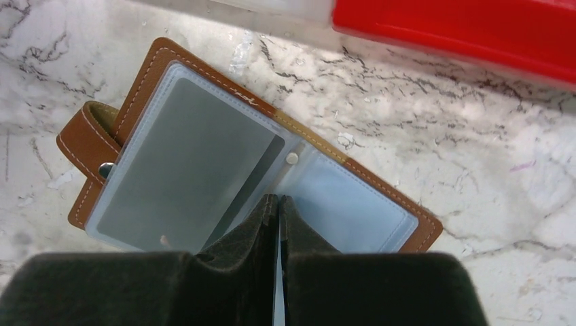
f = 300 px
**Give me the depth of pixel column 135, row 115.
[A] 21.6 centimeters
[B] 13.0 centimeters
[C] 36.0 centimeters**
[B] 13.0 centimeters

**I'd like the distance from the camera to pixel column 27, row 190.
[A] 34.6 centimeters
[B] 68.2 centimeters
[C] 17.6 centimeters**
[C] 17.6 centimeters

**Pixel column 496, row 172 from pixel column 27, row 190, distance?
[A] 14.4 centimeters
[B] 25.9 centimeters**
[B] 25.9 centimeters

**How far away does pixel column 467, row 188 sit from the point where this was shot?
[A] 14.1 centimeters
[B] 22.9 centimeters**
[A] 14.1 centimeters

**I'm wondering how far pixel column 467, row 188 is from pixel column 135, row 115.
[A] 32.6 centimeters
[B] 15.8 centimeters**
[B] 15.8 centimeters

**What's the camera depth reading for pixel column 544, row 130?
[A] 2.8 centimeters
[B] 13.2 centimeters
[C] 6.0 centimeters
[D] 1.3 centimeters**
[B] 13.2 centimeters

